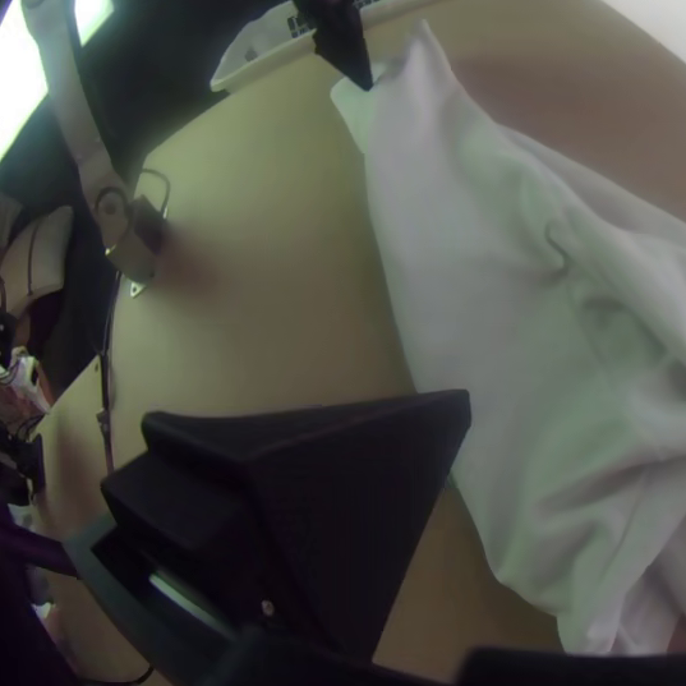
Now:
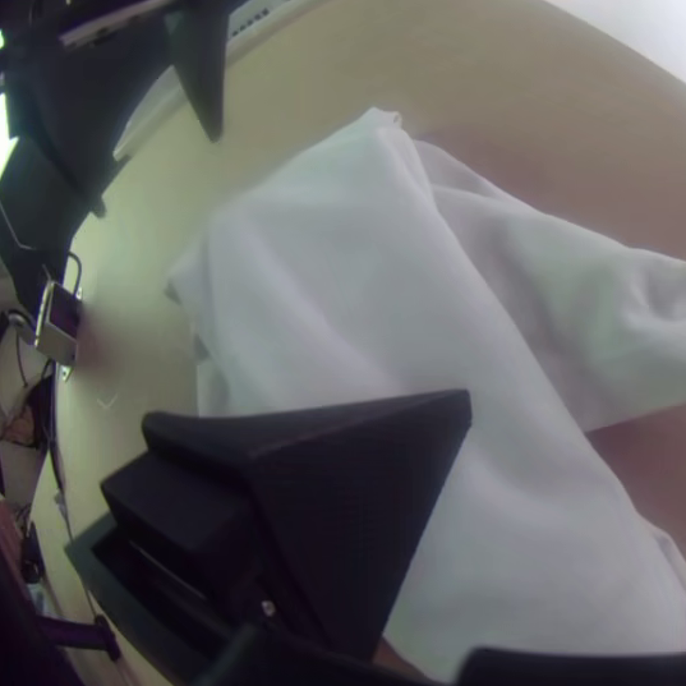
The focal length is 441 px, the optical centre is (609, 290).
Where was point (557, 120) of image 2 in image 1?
out of view
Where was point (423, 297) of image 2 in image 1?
out of view
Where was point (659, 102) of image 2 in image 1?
out of view
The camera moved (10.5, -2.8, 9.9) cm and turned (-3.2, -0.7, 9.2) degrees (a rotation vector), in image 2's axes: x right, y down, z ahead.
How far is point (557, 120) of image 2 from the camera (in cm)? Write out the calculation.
In image 1: out of view, so can't triangulate
Depth by eye: about 26.5 cm
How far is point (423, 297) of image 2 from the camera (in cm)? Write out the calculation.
In image 1: out of view, so can't triangulate
Depth by eye: about 13.2 cm
